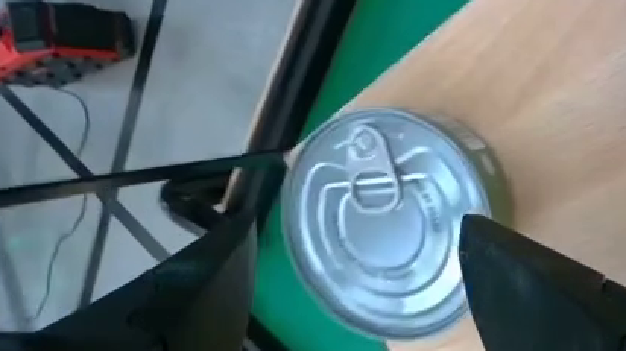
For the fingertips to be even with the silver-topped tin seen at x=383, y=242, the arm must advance 6.9 centimetres.
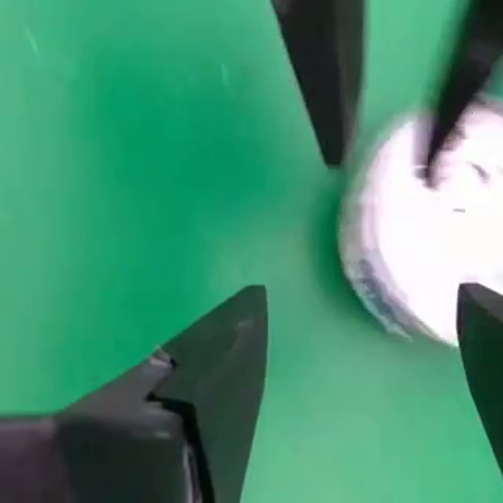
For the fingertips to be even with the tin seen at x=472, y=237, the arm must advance 5.7 centimetres.
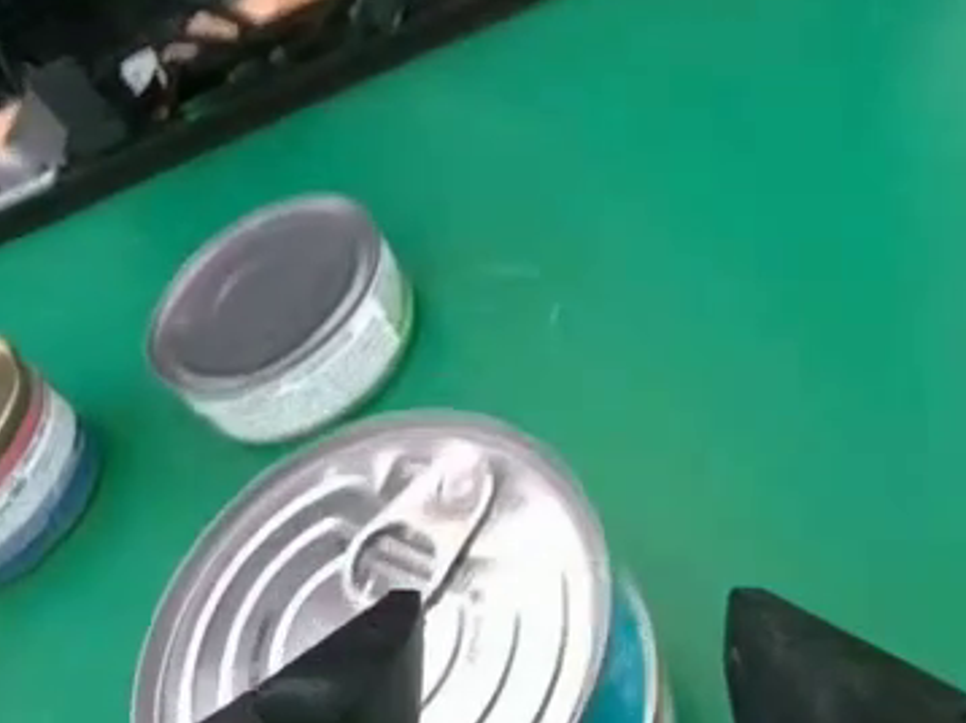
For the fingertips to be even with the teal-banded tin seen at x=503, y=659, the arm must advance 1.8 centimetres.
